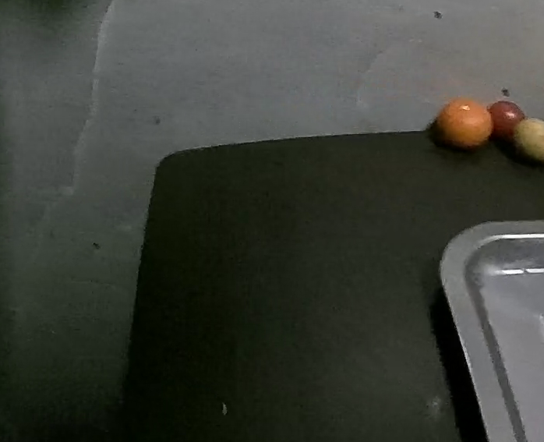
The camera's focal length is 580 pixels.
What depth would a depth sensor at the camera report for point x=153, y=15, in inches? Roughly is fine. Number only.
11
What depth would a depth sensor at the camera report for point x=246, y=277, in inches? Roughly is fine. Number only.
10
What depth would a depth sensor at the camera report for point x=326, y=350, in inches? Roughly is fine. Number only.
9
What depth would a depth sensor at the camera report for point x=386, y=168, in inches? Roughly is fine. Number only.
12
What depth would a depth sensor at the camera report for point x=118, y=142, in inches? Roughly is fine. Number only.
13
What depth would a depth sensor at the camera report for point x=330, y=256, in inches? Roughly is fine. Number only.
10
